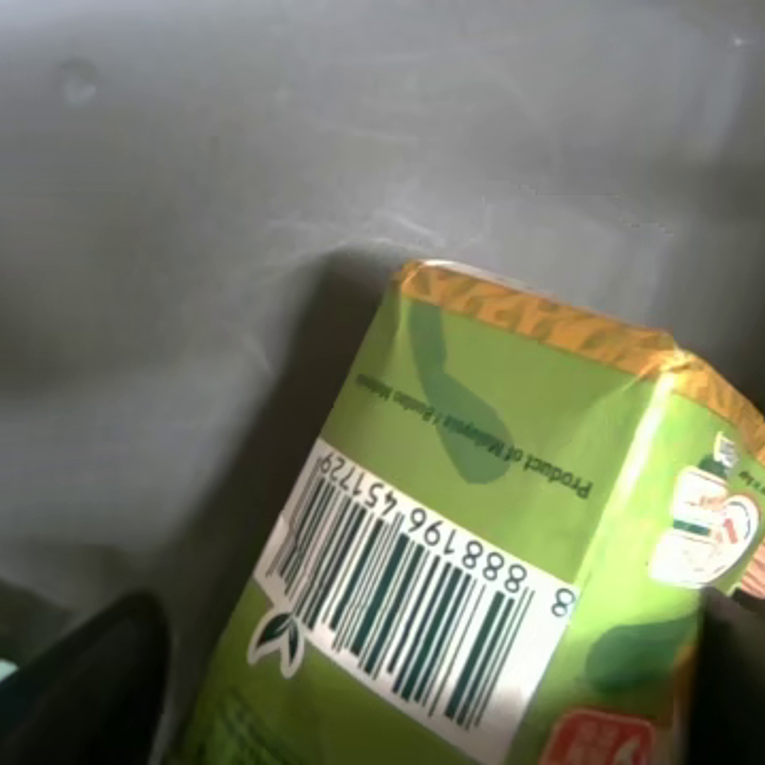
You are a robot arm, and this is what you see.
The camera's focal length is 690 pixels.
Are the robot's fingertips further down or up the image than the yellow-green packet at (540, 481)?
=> down
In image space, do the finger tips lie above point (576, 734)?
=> yes
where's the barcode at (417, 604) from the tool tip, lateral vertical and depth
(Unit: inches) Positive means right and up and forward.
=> (0.1, 0.9, -0.7)
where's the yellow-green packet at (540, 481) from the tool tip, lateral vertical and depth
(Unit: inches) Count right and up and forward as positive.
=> (0.6, 1.3, -0.6)
